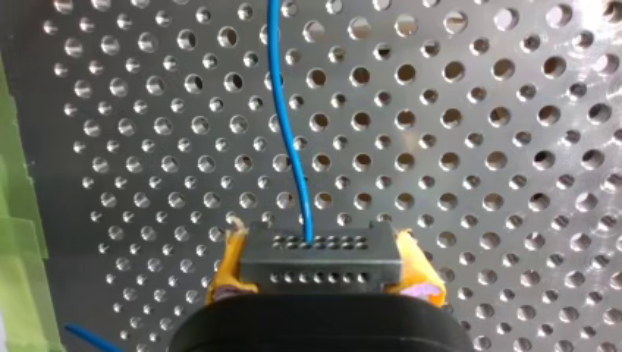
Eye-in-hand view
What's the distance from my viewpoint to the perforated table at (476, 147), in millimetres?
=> 201 mm.
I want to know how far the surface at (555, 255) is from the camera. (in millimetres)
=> 215 mm.
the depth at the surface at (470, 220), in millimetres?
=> 216 mm.
